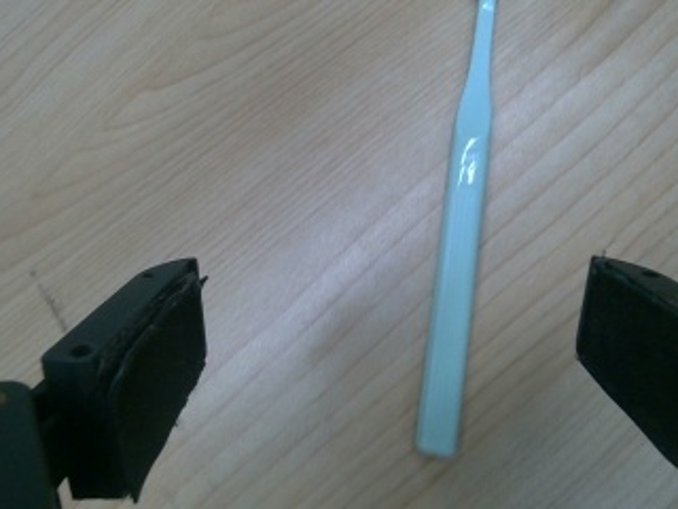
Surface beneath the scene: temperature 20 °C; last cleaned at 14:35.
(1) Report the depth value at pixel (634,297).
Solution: About 80 millimeters.
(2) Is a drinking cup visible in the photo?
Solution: No, there is none.
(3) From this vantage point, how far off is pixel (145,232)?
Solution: About 176 millimeters.
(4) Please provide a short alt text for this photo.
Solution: A slender pale blue-green handle lies on a light wood-grain surface between two black gripper jaws.
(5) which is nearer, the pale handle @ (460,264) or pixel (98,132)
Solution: The pale handle @ (460,264).
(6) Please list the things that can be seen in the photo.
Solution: Pale blue-green handle, wood-grain surface, two black gripper jaws
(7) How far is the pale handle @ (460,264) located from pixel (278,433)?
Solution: About 84 millimeters.
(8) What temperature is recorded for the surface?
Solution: 20 °C
